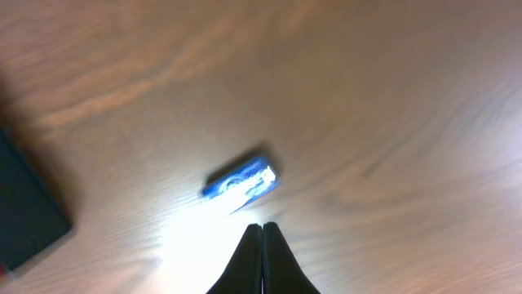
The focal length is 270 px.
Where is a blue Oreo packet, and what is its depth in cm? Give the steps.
Location: (250, 180)
Edge pixels: (216, 202), (272, 167)
Size in the image = √((272 - 216)² + (202 - 167)²) = 66 px
Physical size ≈ 7.3 cm
Distance = focal length × physical size / size in the image = 270 × 7.3 / 66 = 29.9 cm
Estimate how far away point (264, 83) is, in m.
0.275
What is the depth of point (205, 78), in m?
0.275
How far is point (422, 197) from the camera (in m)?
0.295
